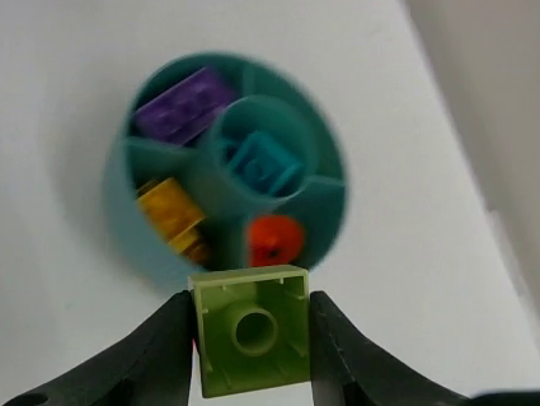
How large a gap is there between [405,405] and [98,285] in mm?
295

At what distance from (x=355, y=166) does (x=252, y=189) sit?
19.5 centimetres

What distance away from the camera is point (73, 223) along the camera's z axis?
1.095 ft

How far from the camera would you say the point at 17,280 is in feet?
1.01

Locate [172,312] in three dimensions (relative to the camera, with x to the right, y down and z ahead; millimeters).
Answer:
(-24, 27, 122)

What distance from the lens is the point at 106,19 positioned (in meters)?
0.39

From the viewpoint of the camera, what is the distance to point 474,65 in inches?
22.08

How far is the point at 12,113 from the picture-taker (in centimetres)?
33.7

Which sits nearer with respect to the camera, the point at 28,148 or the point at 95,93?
the point at 28,148

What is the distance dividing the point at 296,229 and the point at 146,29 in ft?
0.67

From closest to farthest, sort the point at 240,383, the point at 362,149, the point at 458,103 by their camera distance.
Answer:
the point at 240,383
the point at 362,149
the point at 458,103

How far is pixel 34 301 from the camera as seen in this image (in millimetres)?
308

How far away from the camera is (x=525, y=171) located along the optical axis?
1.763 ft

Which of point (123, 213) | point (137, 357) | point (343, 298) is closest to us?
point (137, 357)

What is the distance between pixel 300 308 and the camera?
0.14m

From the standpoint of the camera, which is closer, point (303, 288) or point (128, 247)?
point (303, 288)

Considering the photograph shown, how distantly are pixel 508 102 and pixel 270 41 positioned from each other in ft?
0.87

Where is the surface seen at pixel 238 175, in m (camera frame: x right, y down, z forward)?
(-0.019, -0.016, 0.301)

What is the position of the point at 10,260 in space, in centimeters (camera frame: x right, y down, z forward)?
(-16.1, 3.6, 30.9)

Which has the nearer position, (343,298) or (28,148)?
(28,148)

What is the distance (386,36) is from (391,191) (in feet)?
0.59

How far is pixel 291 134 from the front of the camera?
30.2cm

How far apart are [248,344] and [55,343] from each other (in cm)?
21.7
